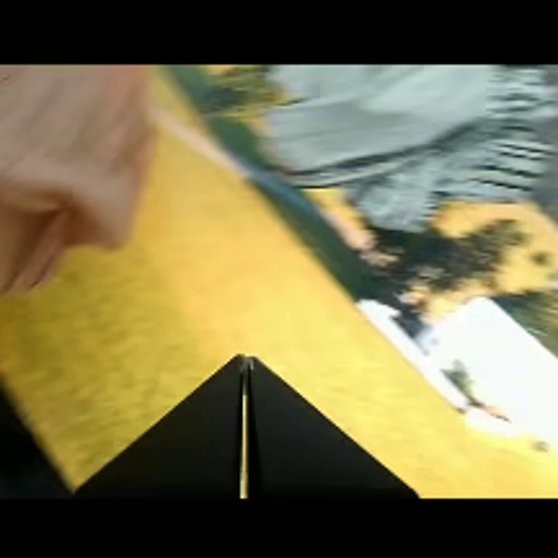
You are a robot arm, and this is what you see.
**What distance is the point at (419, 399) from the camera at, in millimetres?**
453 millimetres

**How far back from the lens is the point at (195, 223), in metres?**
0.483 metres

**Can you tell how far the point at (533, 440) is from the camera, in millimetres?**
439 millimetres

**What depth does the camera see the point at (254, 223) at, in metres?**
0.498 metres

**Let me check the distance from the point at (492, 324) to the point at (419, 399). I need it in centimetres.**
8.3 centimetres

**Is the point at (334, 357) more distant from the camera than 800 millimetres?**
No

